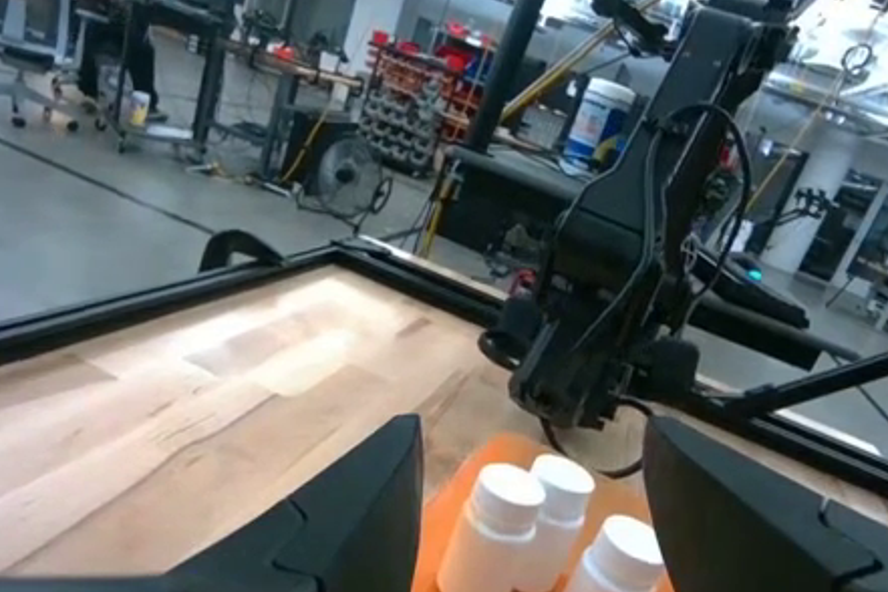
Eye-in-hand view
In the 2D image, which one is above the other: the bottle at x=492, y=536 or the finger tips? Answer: In the 2D image, the finger tips are above the bottle at x=492, y=536.
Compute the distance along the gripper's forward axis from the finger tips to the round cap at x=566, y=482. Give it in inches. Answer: Along where the gripper points, the separation between its tips and the round cap at x=566, y=482 is 8.2 in.
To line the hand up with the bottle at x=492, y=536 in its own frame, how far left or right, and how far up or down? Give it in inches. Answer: The alignment correction needed for the bottle at x=492, y=536 in the gripper's frame is 0.1 in to the left and 5.9 in down.
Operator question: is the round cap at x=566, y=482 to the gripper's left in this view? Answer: no
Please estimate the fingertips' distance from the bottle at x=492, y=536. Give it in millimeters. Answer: The straight-line distance between the gripper tips and the bottle at x=492, y=536 is 228 mm.
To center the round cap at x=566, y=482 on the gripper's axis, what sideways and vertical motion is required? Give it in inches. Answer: To line the gripper up with the round cap at x=566, y=482 in its own frame, it should move 1.5 in to the right and 5.6 in down.
